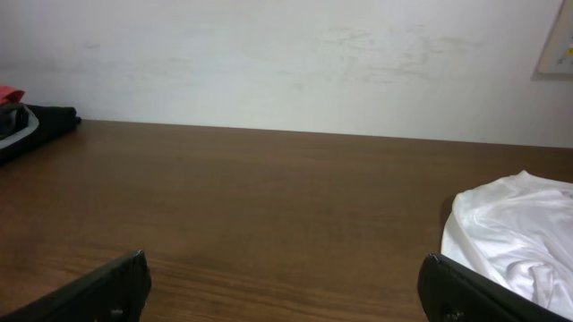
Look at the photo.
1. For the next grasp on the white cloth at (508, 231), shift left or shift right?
Right
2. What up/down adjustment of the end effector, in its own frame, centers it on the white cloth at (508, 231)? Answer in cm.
Down 14.4 cm
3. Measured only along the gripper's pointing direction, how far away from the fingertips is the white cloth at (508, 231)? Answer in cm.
Roughly 20.1 cm
